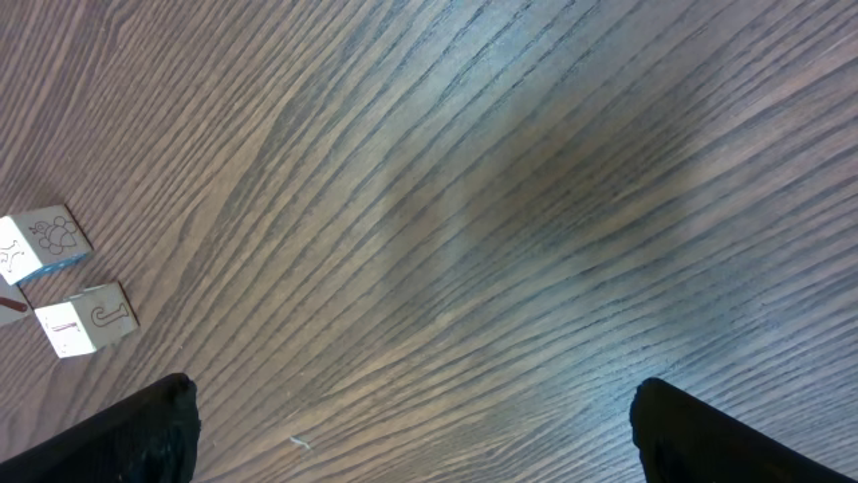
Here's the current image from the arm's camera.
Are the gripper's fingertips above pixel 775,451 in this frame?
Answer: yes
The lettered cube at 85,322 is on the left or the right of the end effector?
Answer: left
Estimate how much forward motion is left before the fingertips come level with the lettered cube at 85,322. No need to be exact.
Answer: 12cm
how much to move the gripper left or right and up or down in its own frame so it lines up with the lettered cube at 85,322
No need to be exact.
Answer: 18cm to the left, then 7cm down
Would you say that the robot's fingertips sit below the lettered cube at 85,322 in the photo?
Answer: yes
